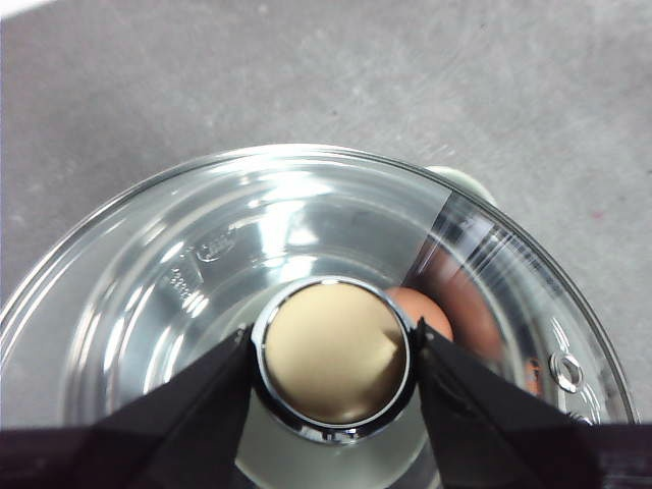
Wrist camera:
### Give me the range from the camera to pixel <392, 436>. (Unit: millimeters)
136mm.

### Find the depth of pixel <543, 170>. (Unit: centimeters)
46.9cm.

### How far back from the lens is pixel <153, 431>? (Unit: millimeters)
76mm.

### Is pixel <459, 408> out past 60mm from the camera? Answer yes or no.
Yes.

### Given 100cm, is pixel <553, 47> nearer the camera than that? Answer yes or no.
Yes.

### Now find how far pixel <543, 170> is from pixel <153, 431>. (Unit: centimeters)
47.4cm.

